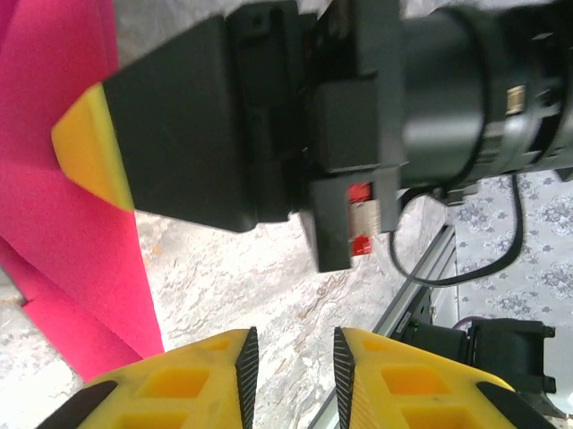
Looking at the image, does the pink paper at 72,232 sit to the right of the end effector? Reply YES or NO.
NO
